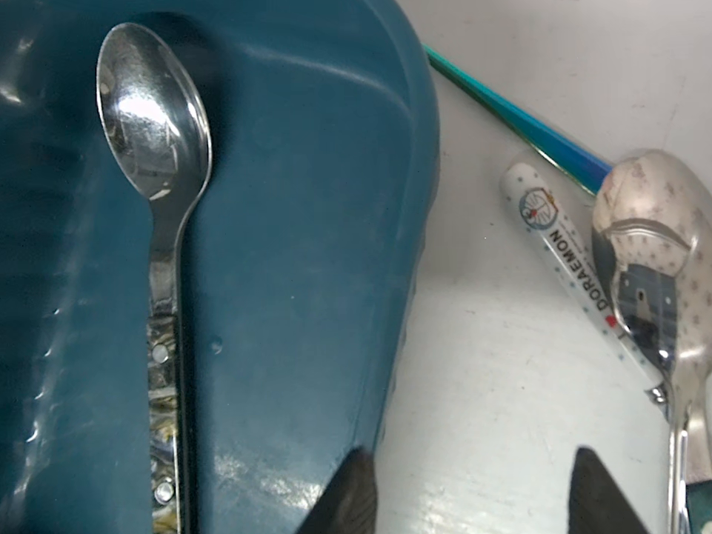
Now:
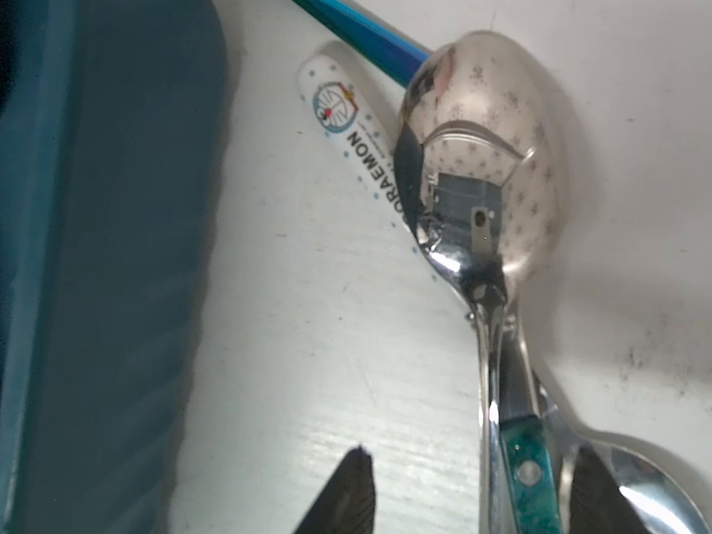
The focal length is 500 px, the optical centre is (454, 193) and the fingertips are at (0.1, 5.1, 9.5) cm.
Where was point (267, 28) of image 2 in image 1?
[464, 135]
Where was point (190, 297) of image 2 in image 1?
[395, 364]
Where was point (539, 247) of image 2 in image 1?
out of view
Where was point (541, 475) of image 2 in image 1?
out of view
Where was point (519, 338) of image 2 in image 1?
[698, 413]
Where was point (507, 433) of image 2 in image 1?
[692, 496]
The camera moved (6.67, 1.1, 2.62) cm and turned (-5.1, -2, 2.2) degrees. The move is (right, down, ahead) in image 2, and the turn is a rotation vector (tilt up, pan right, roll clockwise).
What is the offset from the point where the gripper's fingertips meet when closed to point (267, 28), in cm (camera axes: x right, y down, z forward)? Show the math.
Match in image 1: (464, 135)
Lens distortion: small
Without the rotation = (464, 135) rotated by (5.1, 2, -2.2) degrees = (479, 89)
Disparity in x = 479 - 267 = 212 px
Pixels from centre = 479 - 454 = 25 px
Depth = (focal length × move right - pixels from centre × move ahead) / disparity = (500 × 6.67 - 25 × 2.62) / 212 = (3335 - 65.5) / 212 = 3269.5 / 212 = 15.4 cm
Right of the camera ≈ -5.8 cm
Down from the camera ≈ -4.8 cm
Offset = (right, down, depth) - fingertips = (-5.8, -4.8, 15.4) - (0.1, 5.1, 9.5) = (-5.9, -9.9, 5.9) cm
Between the fingers? no
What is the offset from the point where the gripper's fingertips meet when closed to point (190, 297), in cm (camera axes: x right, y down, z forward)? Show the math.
Match in image 1: (395, 364)
Lens distortion: small
Without the rotation = (395, 364) rotated by (5.1, 2, -2.2) degrees = (419, 317)
Disparity in x = 419 - 190 = 229 px
Pixels from centre = 419 - 454 = -35 px
Depth = (focal length × move right - pixels from centre × move ahead) / disparity = (500 × 6.67 - (-35) × 2.62) / 229 = (3335 - (-91.7)) / 229 = 3426.7 / 229 = 15.0 cm
Right of the camera ≈ -8.0 cm
Down from the camera ≈ 2.9 cm
Offset = (right, down, depth) - fingertips = (-8.0, 2.9, 15.0) - (0.1, 5.1, 9.5) = (-8.1, -2.2, 5.5) cm
Between the fingers? no
